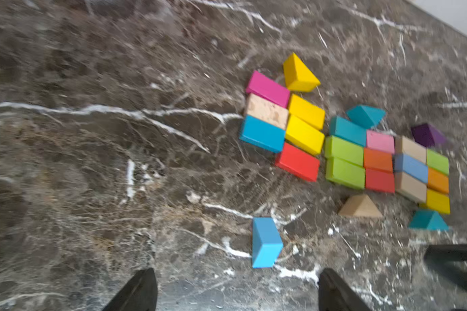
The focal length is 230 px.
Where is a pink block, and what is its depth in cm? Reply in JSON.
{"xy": [263, 87], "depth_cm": 31.4}
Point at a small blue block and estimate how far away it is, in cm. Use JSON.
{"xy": [268, 242], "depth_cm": 26.0}
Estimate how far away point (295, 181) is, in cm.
31.9
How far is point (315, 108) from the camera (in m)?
0.340
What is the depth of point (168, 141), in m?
0.269
